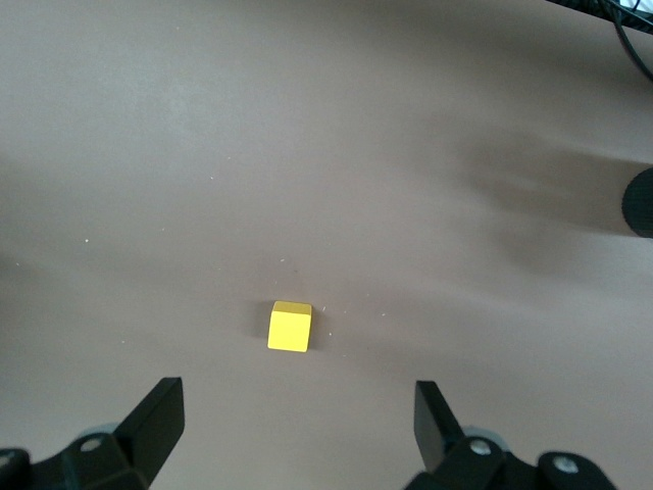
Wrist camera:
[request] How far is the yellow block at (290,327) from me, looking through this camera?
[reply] The yellow block at (290,327) lies at roughly 49.5 centimeters from the camera.
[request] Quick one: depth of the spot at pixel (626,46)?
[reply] In camera coordinates, the spot at pixel (626,46) has a depth of 49.1 centimeters.
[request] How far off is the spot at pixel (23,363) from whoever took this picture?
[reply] The depth of the spot at pixel (23,363) is 55.4 centimeters.
